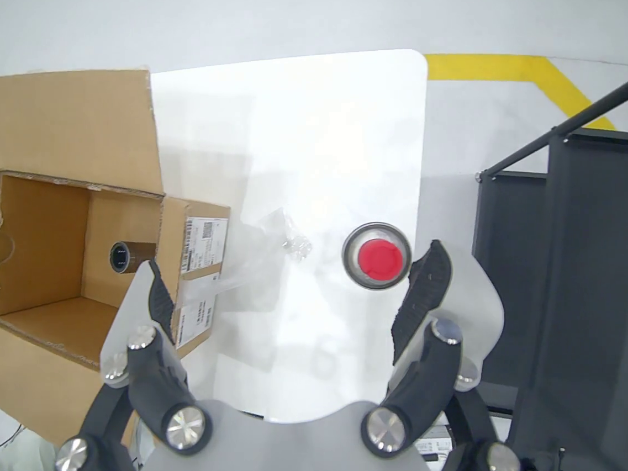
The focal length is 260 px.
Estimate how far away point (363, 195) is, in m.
0.396
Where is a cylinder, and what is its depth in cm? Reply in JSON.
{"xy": [121, 257], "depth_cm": 40.6}
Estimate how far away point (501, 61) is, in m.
0.893
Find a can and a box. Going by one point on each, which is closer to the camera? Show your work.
Can: at (375, 261), depth ≈ 20.7 cm
Box: at (63, 126), depth ≈ 27.5 cm
Depths: 20.7 < 27.5
Closer: can
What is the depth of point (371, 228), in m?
0.235
